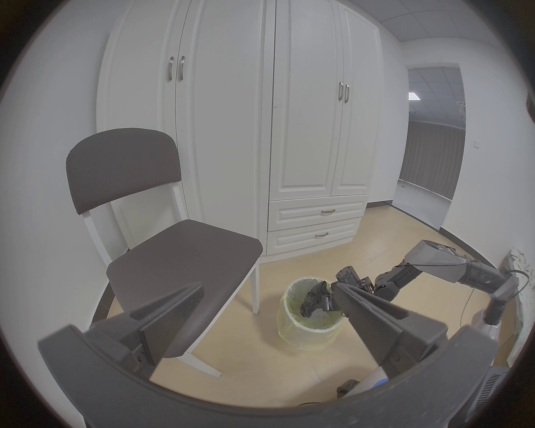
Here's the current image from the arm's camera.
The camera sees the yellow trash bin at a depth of 35.6 centimetres.
